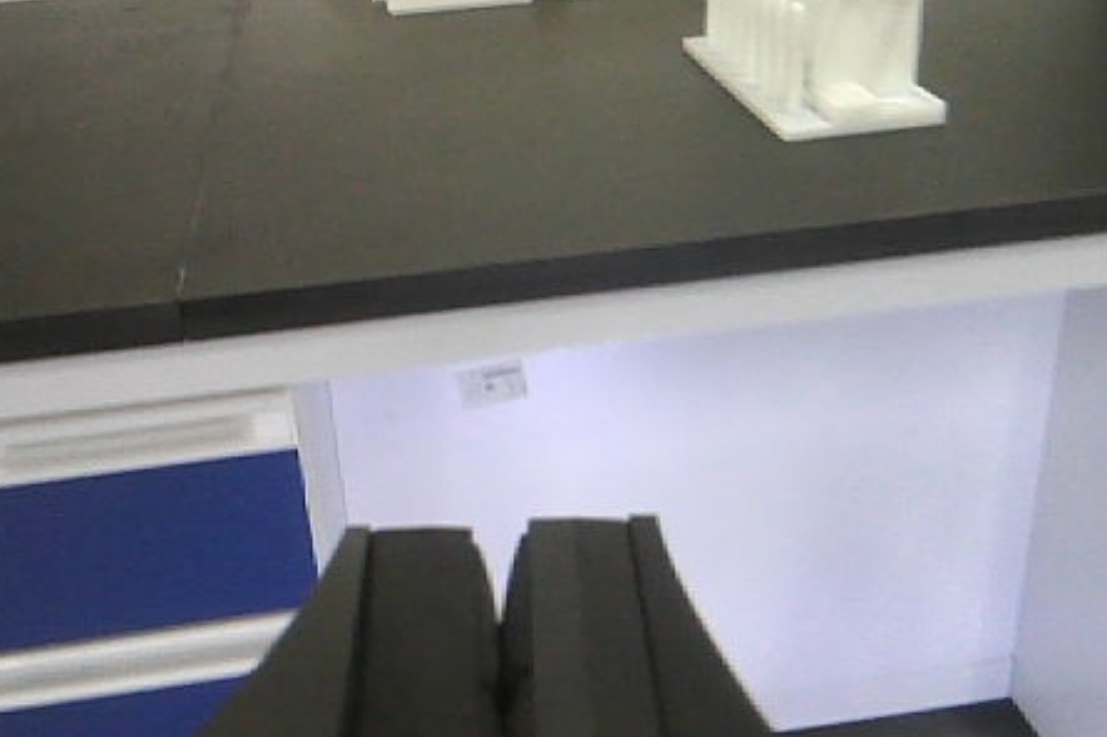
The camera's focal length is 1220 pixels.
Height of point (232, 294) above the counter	0 millimetres.
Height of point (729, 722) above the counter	195 millimetres.
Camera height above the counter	263 millimetres.
